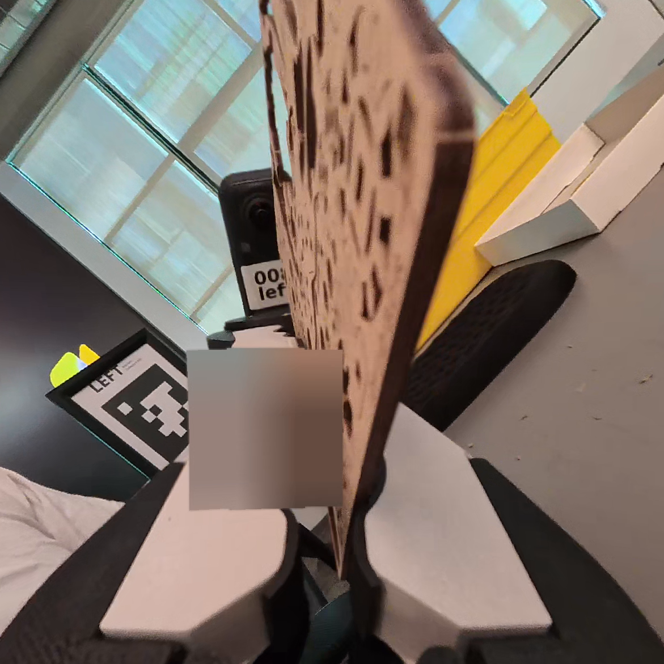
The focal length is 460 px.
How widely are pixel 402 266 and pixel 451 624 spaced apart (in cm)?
4.9

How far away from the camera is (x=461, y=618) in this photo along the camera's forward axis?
58 millimetres

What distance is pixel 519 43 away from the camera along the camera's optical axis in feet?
10.252

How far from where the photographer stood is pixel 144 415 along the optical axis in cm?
79.8

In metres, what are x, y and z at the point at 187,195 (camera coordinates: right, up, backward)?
(-0.905, 0.790, -3.032)

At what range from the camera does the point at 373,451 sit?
0.231 feet

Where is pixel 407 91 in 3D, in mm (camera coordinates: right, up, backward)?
(7, 20, -45)

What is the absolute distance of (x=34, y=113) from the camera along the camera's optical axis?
292.4cm

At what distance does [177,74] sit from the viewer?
9.994 feet

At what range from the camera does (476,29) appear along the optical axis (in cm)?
312.0

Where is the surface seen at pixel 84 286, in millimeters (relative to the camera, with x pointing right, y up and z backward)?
(-756, 114, -1433)

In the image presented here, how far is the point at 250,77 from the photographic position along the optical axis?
3067 mm

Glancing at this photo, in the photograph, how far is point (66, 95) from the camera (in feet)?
9.833
